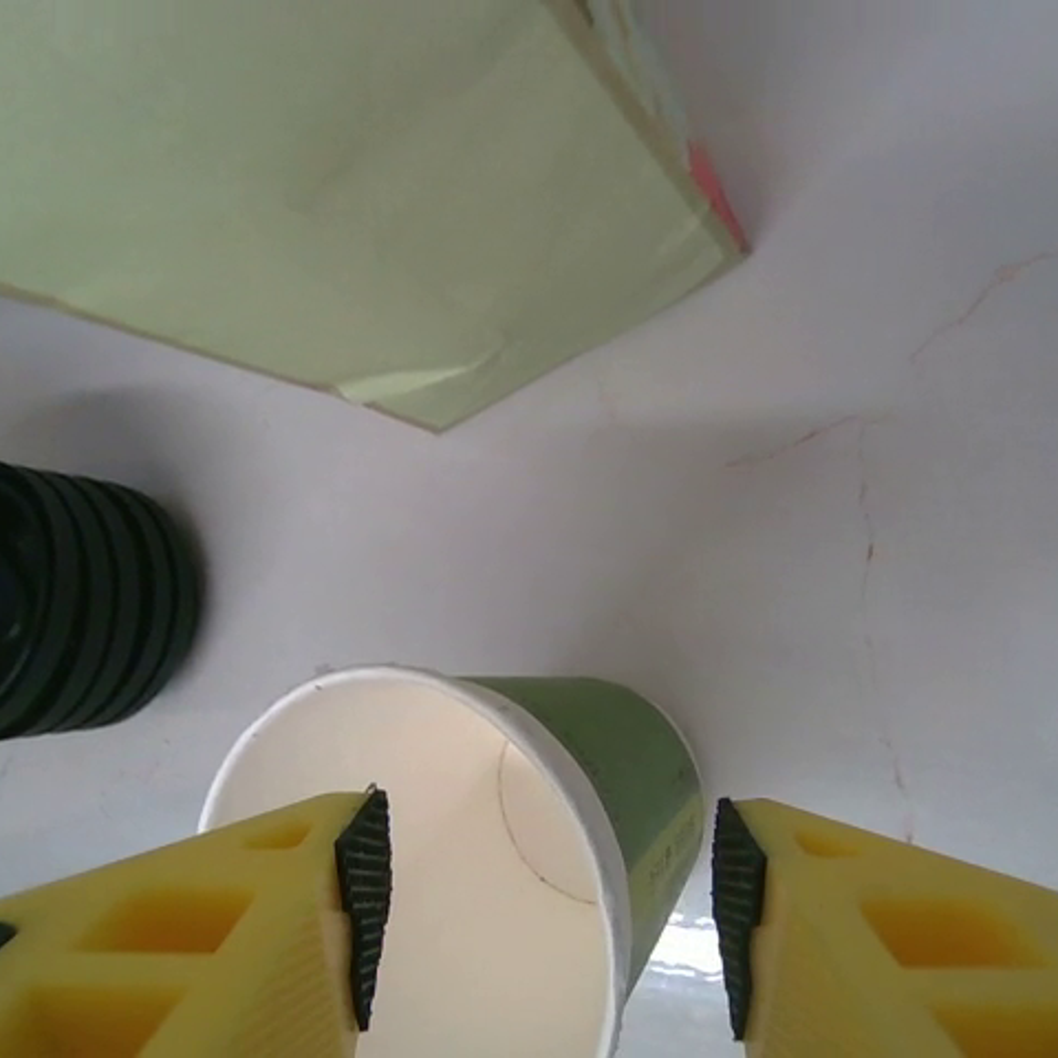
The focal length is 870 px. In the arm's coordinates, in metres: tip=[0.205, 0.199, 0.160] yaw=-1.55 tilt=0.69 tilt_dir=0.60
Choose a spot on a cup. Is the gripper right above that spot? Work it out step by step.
Cup: pixel (609, 759)
Spot straight below the gripper: (781, 706)
Error right in the image: about -0.021 m
Error up in the image: about -0.004 m
Image right, in the arm's axes = (cos(yaw), sin(yaw)) = (cos(-1.55), sin(-1.55)) = (0.021, -1.000)
Image up, in the arm's axes = (-sin(yaw), cos(yaw)) = (1.000, 0.021)
Move = error right * image right + error up * image up = -0.021 * (0.021, -1.000) + (-0.004) * (1.000, 0.021) = (-0.004, 0.021) m
Goal = tip + move = (0.205, 0.199) + (-0.004, 0.021) = (0.201, 0.220) m
Distance to move = sqrt((-0.004)^2 + 0.021^2) = 0.021 m
Lined up (within 0.02 m)? 0.021 >= 0.02, so no
